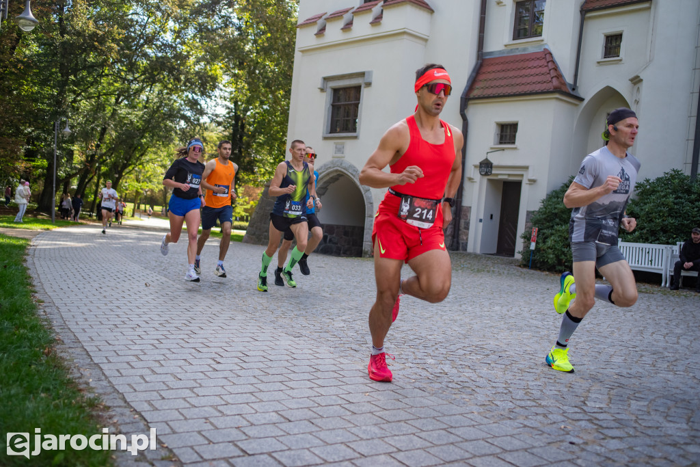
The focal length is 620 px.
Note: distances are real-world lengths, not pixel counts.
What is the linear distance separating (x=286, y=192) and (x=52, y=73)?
88.8 ft

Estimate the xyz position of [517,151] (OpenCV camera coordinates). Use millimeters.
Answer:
(5533, -2705, 20547)

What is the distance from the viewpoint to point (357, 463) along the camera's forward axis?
303 centimetres

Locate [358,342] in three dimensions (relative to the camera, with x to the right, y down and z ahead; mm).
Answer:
(83, 1059, 6070)

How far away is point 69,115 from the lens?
105ft

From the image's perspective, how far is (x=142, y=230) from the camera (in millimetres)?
30812

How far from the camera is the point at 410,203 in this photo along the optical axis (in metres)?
4.47

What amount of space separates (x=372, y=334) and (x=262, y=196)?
2325cm

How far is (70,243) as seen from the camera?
1667 cm

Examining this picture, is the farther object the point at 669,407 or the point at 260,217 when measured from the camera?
the point at 260,217

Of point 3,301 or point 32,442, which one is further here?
point 3,301

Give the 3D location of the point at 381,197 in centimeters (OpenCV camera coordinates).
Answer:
(111, -126, 2172)

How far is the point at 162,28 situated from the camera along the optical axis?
34.5m

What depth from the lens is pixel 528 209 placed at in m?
20.1

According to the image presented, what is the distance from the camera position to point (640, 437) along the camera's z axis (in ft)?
12.0

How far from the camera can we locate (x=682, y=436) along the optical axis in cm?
371

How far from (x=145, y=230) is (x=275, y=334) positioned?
2790 cm

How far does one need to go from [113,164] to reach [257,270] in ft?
109

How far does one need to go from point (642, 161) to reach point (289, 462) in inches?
679

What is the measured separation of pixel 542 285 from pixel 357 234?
41.7ft

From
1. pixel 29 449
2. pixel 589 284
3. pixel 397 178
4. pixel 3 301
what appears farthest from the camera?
pixel 3 301

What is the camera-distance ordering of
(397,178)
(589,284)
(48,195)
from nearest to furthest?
(397,178), (589,284), (48,195)

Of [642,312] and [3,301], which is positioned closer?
[3,301]
